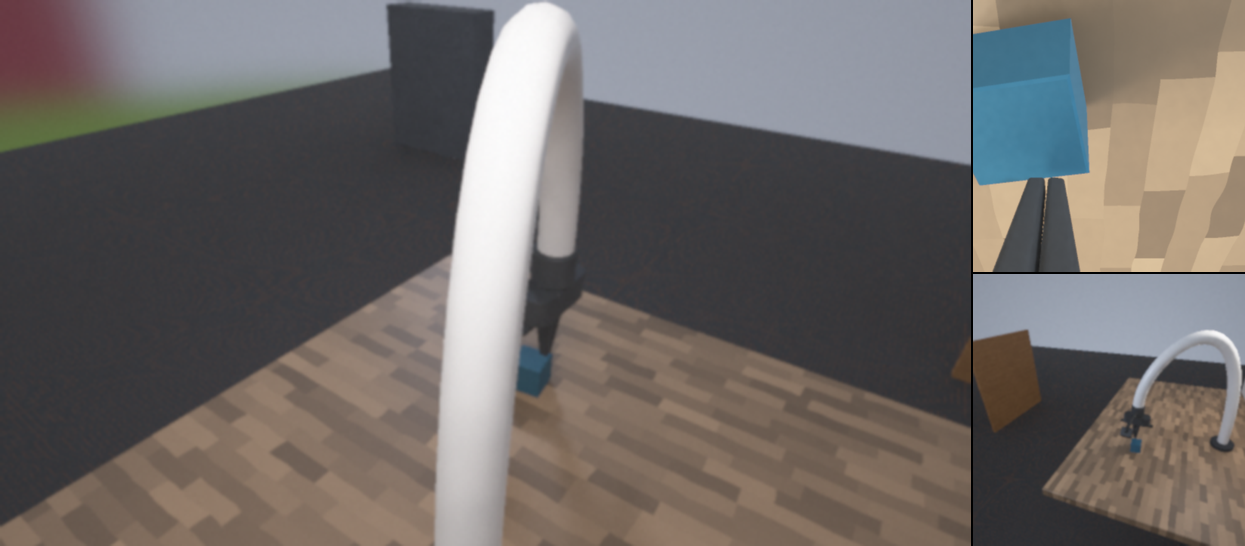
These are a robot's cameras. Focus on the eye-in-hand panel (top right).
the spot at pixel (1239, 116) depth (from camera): 16.5 cm
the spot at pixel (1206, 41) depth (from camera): 13.9 cm
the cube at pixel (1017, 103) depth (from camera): 10.1 cm
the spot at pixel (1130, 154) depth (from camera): 17.6 cm
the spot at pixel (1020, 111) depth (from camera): 10.3 cm
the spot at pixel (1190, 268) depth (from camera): 25.4 cm
